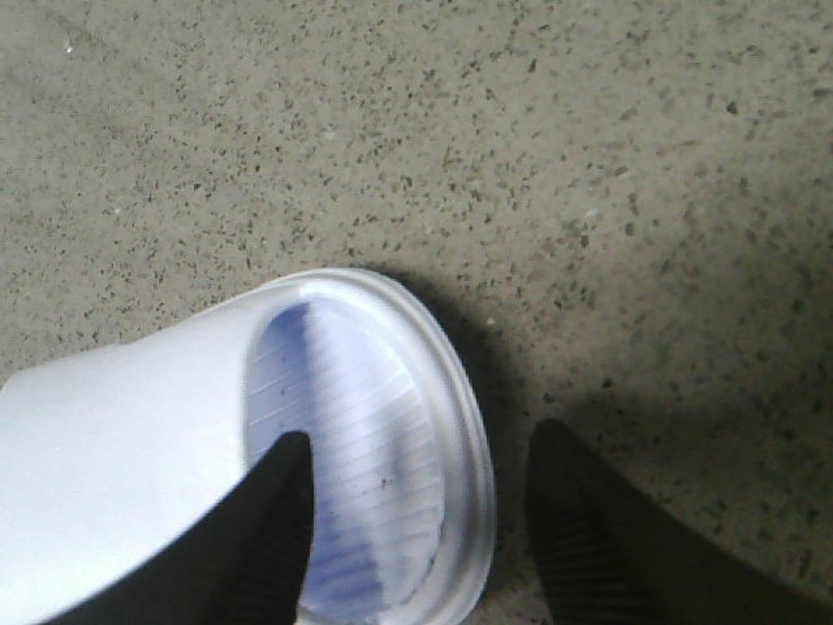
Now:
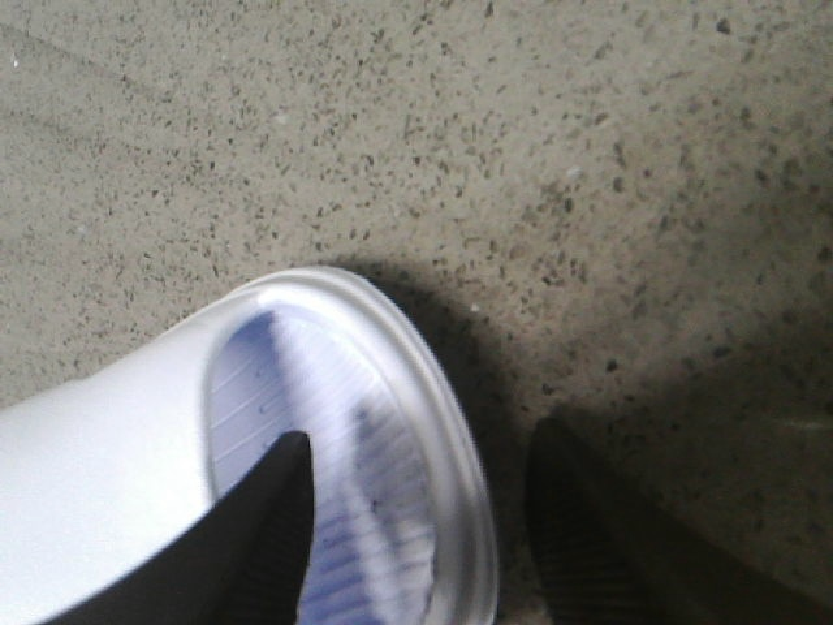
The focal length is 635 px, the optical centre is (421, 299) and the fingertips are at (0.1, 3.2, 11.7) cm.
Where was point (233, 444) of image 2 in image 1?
[259, 417]
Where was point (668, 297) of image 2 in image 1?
[662, 328]
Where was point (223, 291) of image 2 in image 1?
[254, 282]
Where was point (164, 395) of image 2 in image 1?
[209, 363]
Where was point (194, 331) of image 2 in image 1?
[238, 311]
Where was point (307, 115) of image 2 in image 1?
[354, 135]
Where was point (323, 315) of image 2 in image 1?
[359, 310]
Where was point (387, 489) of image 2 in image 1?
[399, 468]
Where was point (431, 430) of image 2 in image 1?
[448, 418]
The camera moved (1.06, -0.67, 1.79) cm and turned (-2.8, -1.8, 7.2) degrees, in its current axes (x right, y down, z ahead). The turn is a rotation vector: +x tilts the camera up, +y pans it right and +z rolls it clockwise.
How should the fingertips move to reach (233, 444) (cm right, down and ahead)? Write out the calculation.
Match in image 1: (259, 417)
Lens distortion: small
Corrected for the turn = (259, 417) rotated by (2.8, 1.8, -7.2) degrees = (295, 402)
Parallax in x = 295 - 233 = 62 px
Pixels from centre = 295 - 421 = -126 px
Depth = (focal length * move right - pixels from centre * move ahead) / parallax = (635 * 1.06 - (-126) * 1.79) / 62 = (673.1 - (-225.54)) / 62 = 898.64 / 62 = 14.5 cm
Right of the camera = (x - centre x) * depth / focal length = (233 - 421) * 14.5 / 635 = -4.3 cm
Down from the camera = (y - centre y) * depth / focal length = (444 - 299) * 14.5 / 635 = 3.3 cm
From the fingertips = (right, down, depth) - fingertips = (-4.3, 3.3, 14.5) - (0.1, 3.2, 11.7) = (-4.4, 0.1, 2.8) cm
Between the fingers? no
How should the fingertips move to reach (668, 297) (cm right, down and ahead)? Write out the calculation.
Match in image 1: (662, 328)
Lens distortion: small
Corrected for the turn = (662, 328) rotated by (2.8, 1.8, -7.2) degrees = (685, 265)
Parallax in y = 265 - 297 = -32 px
Pixels from centre = 265 - 299 = -34 px
Depth = (focal length * move down - pixels from centre * move ahead) / parallax = (635 * (-0.67) - (-34) * 1.79) / (-32) = (-425.45 - (-60.86)) / (-32) = -364.59 / (-32) = 11.4 cm
Right of the camera = (x - centre x) * depth / focal length = (668 - 421) * 11.4 / 635 = 4.4 cm
Down from the camera = (y - centre y) * depth / focal length = (297 - 299) * 11.4 / 635 = 0.0 cm
From the fingertips = (right, down, depth) - fingertips = (4.4, 0.0, 11.4) - (0.1, 3.2, 11.7) = (4.3, -3.2, -0.3) cm
Between the fingers? no
